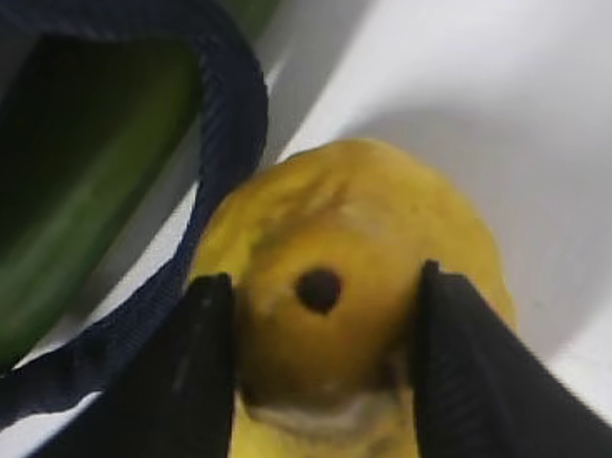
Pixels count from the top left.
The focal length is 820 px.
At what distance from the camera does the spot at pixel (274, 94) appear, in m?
The spot at pixel (274, 94) sits about 0.210m away.
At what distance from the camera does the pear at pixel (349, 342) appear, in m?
The pear at pixel (349, 342) sits about 0.118m away.
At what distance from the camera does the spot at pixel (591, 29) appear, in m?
The spot at pixel (591, 29) sits about 0.185m away.
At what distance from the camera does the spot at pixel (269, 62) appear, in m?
The spot at pixel (269, 62) sits about 0.210m away.
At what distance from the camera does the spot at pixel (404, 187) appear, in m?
The spot at pixel (404, 187) sits about 0.144m away.
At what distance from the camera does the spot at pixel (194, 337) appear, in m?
The spot at pixel (194, 337) sits about 0.098m away.
